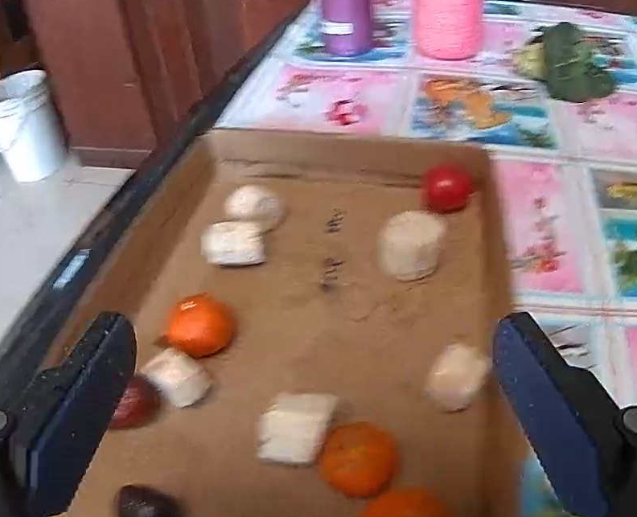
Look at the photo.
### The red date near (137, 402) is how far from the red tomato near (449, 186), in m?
approx. 0.223 m

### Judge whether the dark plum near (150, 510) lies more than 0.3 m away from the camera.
nope

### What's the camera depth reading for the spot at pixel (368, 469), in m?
approx. 0.183 m

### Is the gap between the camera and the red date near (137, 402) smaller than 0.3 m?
yep

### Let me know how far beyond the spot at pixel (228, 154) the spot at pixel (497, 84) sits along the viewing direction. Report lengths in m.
approx. 0.093 m

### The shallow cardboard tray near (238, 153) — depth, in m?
approx. 0.355 m

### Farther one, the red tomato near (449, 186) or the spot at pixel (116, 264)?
the red tomato near (449, 186)

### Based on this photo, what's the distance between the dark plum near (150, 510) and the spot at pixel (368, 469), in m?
approx. 0.090 m

